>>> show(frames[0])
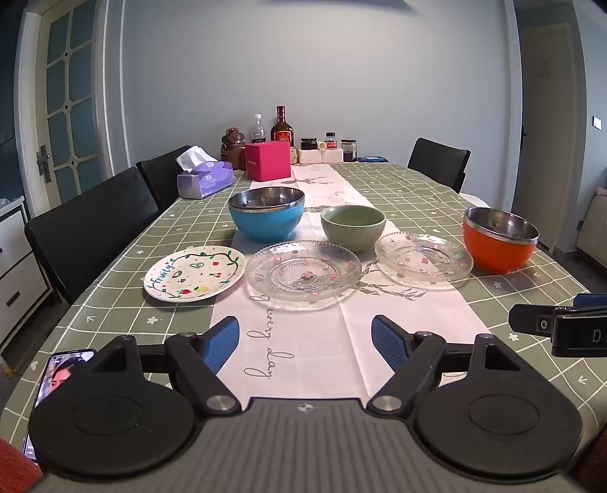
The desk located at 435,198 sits 68.6 cm from the camera.
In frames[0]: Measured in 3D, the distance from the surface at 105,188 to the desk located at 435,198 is 81.8 cm.
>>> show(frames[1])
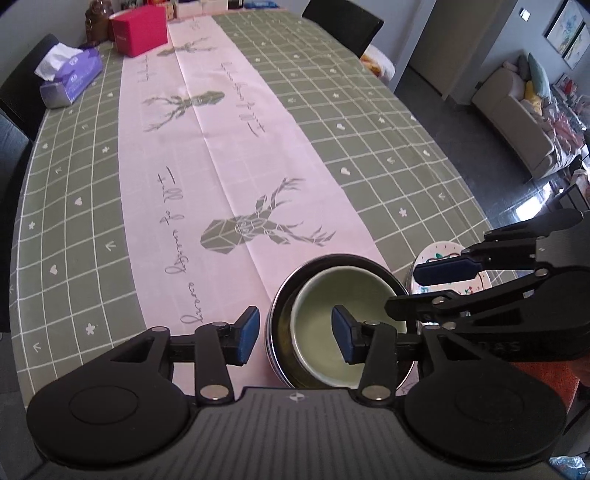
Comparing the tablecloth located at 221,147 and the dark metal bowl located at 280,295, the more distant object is the tablecloth.
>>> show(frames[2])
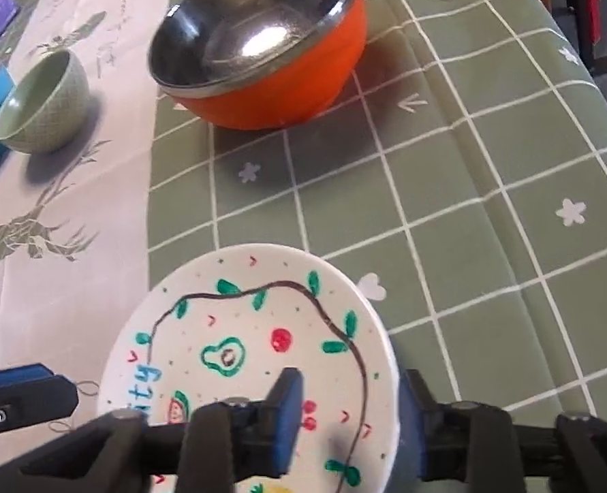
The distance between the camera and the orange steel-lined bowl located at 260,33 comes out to 29.9 cm.
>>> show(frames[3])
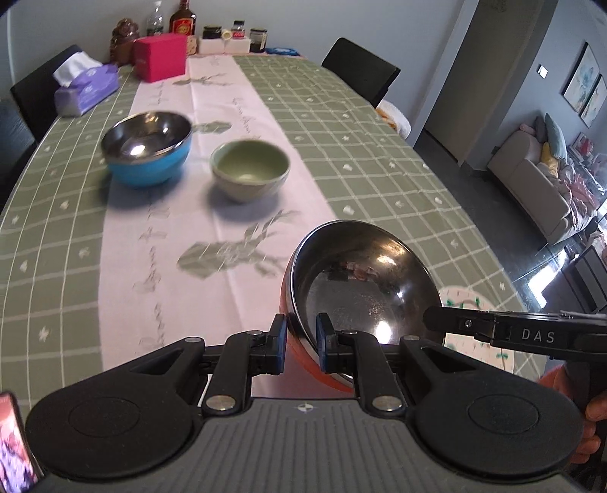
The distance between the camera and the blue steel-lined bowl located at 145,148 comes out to 33.0 cm.
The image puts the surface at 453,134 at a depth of 233.1 cm.
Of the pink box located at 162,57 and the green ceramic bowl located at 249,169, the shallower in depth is the green ceramic bowl.
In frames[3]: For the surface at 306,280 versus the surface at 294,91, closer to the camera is the surface at 306,280.
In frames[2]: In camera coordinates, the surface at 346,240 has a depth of 24.9 cm.
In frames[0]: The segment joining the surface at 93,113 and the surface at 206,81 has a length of 75.5 cm.
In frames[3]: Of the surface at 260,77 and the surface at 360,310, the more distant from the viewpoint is the surface at 260,77.
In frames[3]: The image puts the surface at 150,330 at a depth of 23.1 cm.
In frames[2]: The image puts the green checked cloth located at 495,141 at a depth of 23.9 cm.
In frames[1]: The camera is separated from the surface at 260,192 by 36.4 cm.
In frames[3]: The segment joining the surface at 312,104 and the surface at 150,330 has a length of 58.9 cm.
